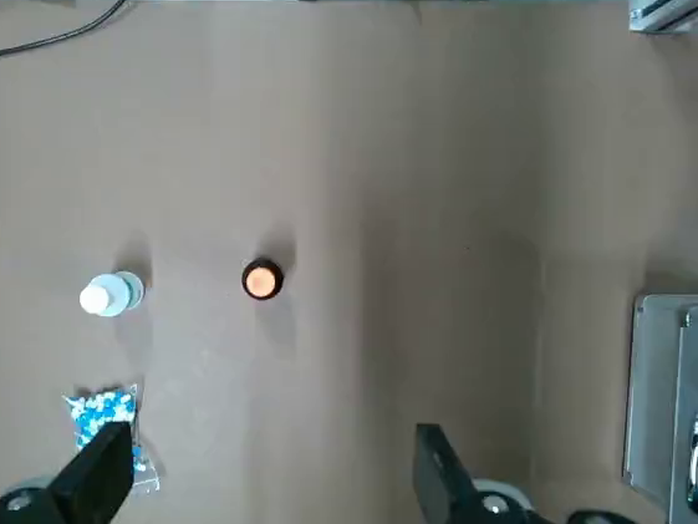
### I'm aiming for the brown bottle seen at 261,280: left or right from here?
left

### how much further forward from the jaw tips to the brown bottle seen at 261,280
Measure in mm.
roughly 342 millimetres

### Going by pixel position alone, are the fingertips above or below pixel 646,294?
below

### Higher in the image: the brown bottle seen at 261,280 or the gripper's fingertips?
the brown bottle seen at 261,280

